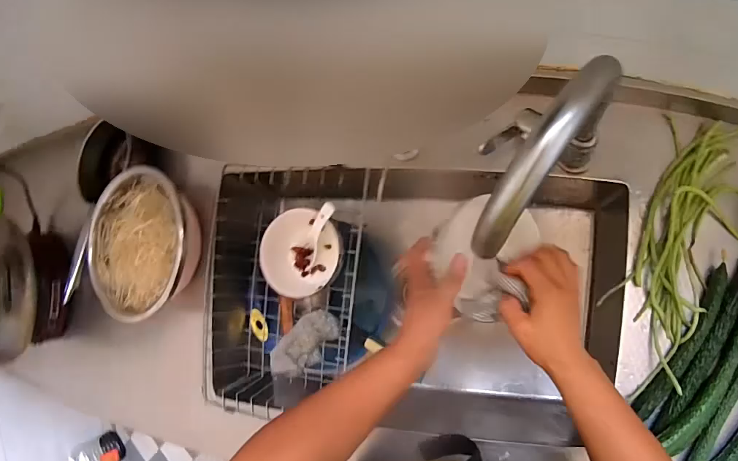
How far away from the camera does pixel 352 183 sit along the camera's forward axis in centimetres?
62.5

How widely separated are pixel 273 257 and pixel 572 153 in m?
0.449

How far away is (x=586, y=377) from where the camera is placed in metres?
0.380

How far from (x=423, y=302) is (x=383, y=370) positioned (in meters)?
0.089

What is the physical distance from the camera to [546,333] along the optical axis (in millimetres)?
400

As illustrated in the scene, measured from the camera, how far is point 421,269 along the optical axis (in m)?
0.501

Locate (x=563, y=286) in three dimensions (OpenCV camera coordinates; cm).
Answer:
(19.8, 5.3, 42.7)

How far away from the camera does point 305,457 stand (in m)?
0.362

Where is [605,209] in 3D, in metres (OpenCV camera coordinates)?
(0.396, -0.048, 0.688)

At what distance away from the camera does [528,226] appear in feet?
1.735

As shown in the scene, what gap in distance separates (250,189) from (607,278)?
595 millimetres

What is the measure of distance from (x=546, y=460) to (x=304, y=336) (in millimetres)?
433

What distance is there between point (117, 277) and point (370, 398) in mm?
487

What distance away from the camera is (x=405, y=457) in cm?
57.7

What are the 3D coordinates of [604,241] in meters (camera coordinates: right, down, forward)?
(0.390, 0.008, 0.682)

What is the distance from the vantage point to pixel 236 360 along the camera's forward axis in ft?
2.523

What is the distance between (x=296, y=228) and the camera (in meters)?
0.686
